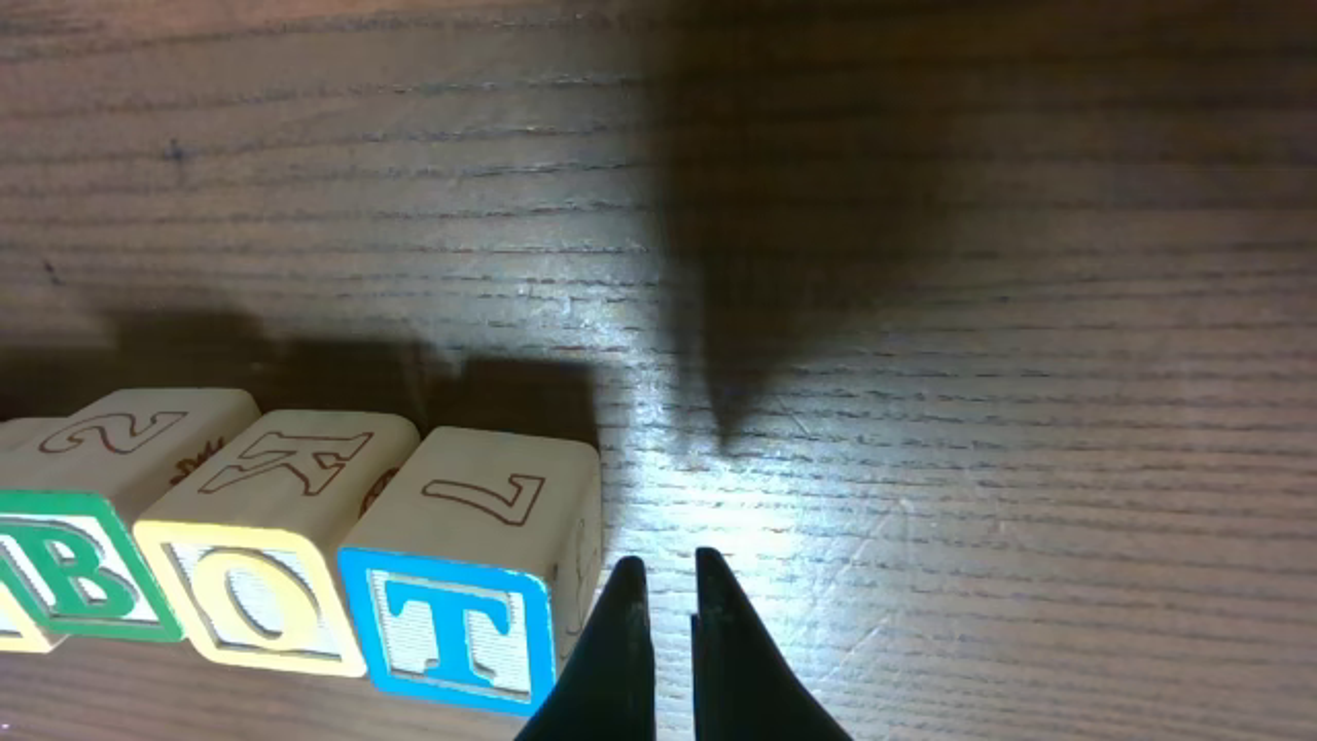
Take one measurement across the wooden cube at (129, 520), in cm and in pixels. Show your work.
True span ≈ 4.2 cm
Edge pixels: (129, 390), (129, 639)
Apparent span = 639 - 390 = 249 px
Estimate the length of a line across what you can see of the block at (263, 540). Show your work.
True span ≈ 4.0 cm
Edge pixels: (235, 663), (293, 413)
Apparent span = √((293 - 235)² + (663 - 413)²) = 257 px
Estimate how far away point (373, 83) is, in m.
0.090
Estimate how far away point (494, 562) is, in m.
0.086
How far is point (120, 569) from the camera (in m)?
0.099
